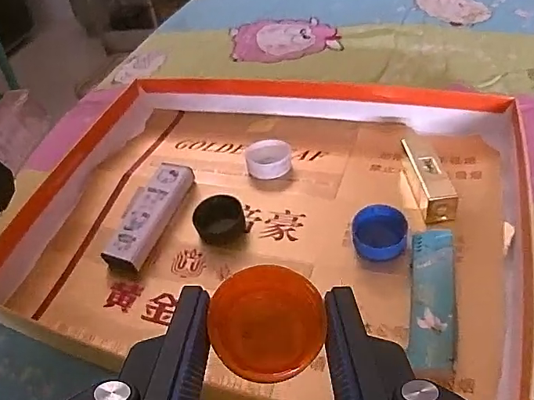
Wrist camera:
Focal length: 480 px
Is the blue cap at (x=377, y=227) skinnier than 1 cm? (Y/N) N
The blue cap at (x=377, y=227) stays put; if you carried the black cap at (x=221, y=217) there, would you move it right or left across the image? Right
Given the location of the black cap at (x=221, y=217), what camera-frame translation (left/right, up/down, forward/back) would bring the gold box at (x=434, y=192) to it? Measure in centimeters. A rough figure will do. Left: 12 cm / down: 2 cm / forward: 3 cm
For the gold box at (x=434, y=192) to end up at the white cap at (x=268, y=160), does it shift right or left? Left
